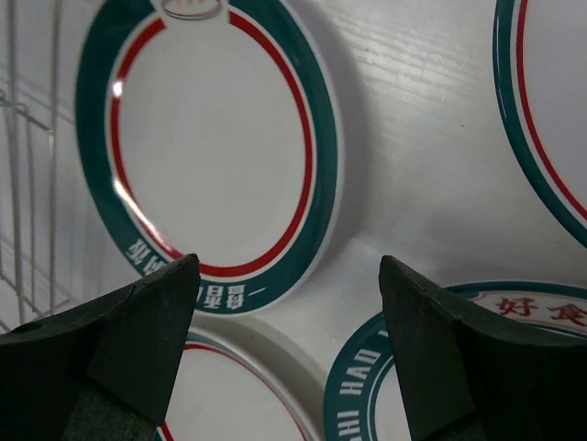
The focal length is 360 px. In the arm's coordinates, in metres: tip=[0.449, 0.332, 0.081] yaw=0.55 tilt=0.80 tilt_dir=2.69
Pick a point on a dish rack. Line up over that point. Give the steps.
Dish rack: at (49, 262)
Spot straight below the gripper: (343, 232)
Gap right in the image ≈ -0.322 m
Gap up in the image ≈ -0.074 m
Image right, in the arm's axes = (cos(yaw), sin(yaw)) = (cos(0.55), sin(0.55)) = (0.853, 0.523)
Image up, in the arm's axes = (-sin(yaw), cos(yaw)) = (-0.523, 0.853)
Move = gap right × image right + gap up × image up = -0.322 × (0.853, 0.523) + (-0.074) × (-0.523, 0.853) = (-0.236, -0.232) m
Goal = tip + move = (0.449, 0.332) + (-0.236, -0.232) = (0.213, 0.100) m
Length of the move = √((-0.236)² + (-0.232)²) = 0.331 m
Already lined up (within 0.02 m)? 0.331 ≥ 0.02, so no
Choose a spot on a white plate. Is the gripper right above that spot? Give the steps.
White plate: at (227, 397)
Spot straight below the gripper: (343, 232)
Gap right in the image ≈ -0.097 m
Gap up in the image ≈ -0.148 m
Image right, in the arm's axes = (cos(yaw), sin(yaw)) = (cos(0.55), sin(0.55)) = (0.853, 0.523)
Image up, in the arm's axes = (-sin(yaw), cos(yaw)) = (-0.523, 0.853)
Move = gap right × image right + gap up × image up = -0.097 × (0.853, 0.523) + (-0.148) × (-0.523, 0.853) = (-0.005, -0.177) m
Goal = tip + move = (0.449, 0.332) + (-0.005, -0.177) = (0.444, 0.155) m
Length of the move = √((-0.005)² + (-0.177)²) = 0.177 m
Lined up (within 0.02 m)? 0.177 ≥ 0.02, so no
